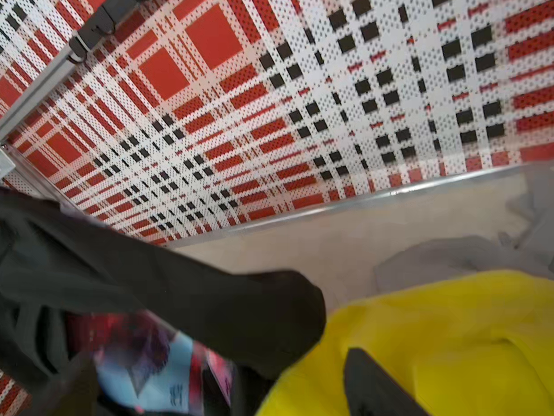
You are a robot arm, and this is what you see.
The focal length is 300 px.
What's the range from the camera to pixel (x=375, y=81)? 470 mm, roughly.
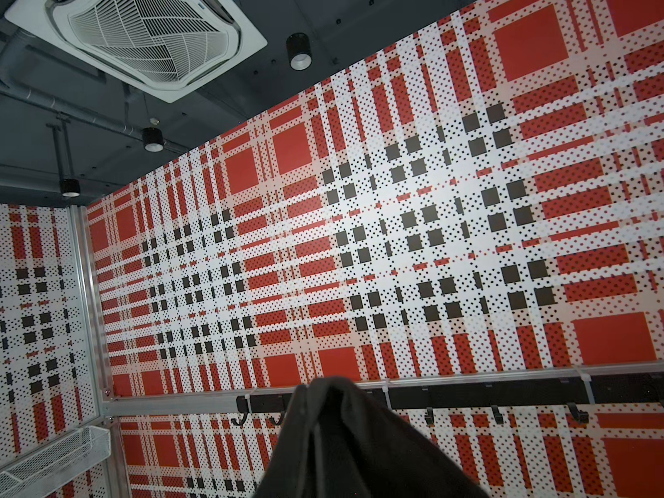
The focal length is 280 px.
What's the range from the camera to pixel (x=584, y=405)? 378 mm, roughly.
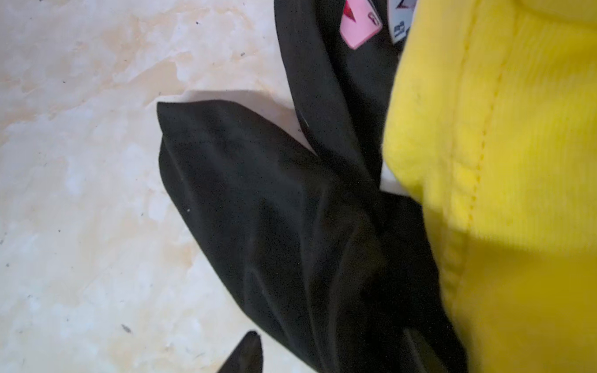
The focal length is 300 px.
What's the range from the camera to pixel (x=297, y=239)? 137 mm, roughly.
